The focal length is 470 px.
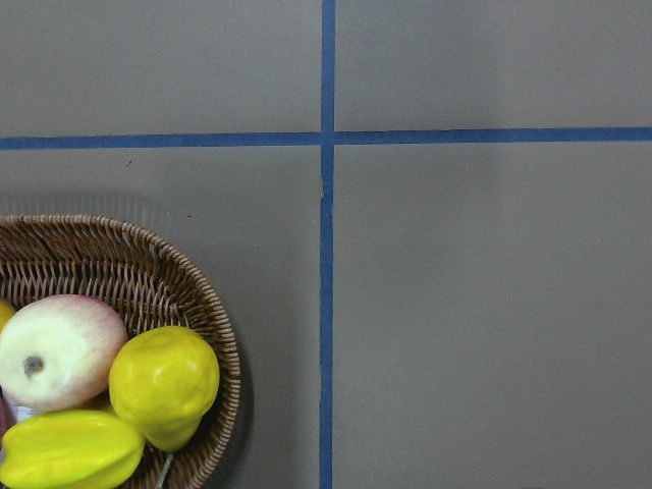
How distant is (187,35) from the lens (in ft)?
1.220

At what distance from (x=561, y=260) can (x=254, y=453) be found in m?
0.280

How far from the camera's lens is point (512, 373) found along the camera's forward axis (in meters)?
0.359

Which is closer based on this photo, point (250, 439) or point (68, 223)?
point (68, 223)

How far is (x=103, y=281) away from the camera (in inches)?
14.61

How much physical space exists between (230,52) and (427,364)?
0.287 m

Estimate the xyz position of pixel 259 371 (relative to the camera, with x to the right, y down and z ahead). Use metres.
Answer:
(-0.053, 0.101, 0.371)

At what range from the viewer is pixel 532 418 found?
1.174ft

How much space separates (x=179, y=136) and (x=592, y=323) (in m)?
0.349

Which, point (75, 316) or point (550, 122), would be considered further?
point (550, 122)

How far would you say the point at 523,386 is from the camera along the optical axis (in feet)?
1.175

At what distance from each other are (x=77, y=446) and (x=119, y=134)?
23.2 cm

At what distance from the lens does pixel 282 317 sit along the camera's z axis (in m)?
0.369

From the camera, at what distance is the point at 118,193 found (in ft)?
1.240

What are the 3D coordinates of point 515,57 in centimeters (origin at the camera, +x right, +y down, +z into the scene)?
(14.2, -13.9, 35.3)

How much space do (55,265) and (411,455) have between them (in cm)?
31.7

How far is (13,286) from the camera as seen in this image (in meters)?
0.378

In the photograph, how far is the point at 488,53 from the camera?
35.4cm

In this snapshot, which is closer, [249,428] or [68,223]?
[68,223]

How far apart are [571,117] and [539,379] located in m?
0.198

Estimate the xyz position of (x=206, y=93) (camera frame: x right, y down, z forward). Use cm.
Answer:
(-9.5, -11.8, 37.1)
